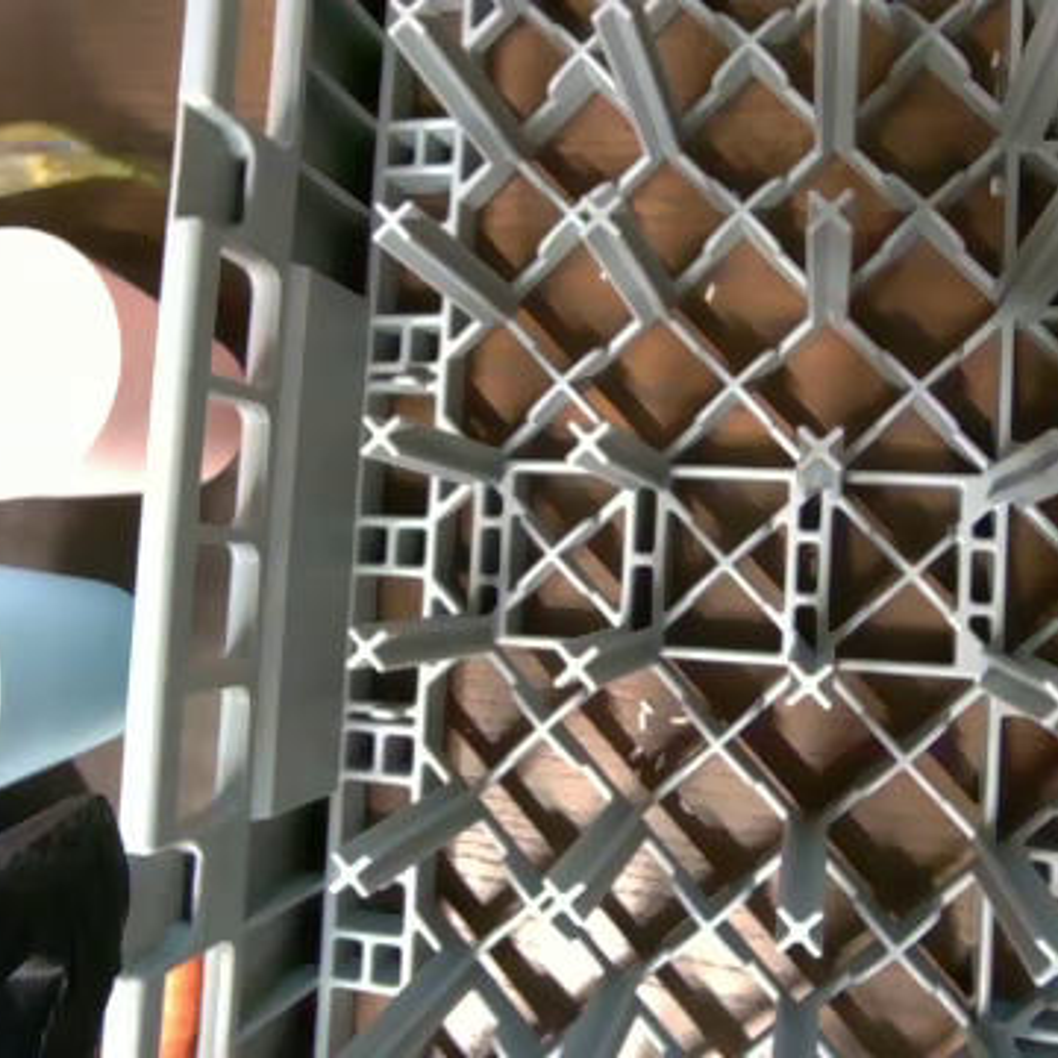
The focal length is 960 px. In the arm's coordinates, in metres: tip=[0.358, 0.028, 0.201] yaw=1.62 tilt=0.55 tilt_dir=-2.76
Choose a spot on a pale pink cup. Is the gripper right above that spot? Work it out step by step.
Pale pink cup: at (24, 327)
Spot straight below the gripper: (757, 699)
Error right in the image: about -0.197 m
Error up in the image: about 0.104 m
Image right, in the arm's axes = (cos(yaw), sin(yaw)) = (cos(1.62), sin(1.62)) = (-0.049, 0.999)
Image up, in the arm's axes = (-sin(yaw), cos(yaw)) = (-0.999, -0.049)
Move = error right * image right + error up * image up = -0.197 * (-0.049, 0.999) + 0.104 * (-0.999, -0.049) = (-0.094, -0.202) m
Goal = tip + move = (0.358, 0.028) + (-0.094, -0.202) = (0.264, -0.174) m
Distance to move = sqrt((-0.094)^2 + (-0.202)^2) = 0.223 m
Lined up (within 0.02 m)? 0.223 >= 0.02, so no
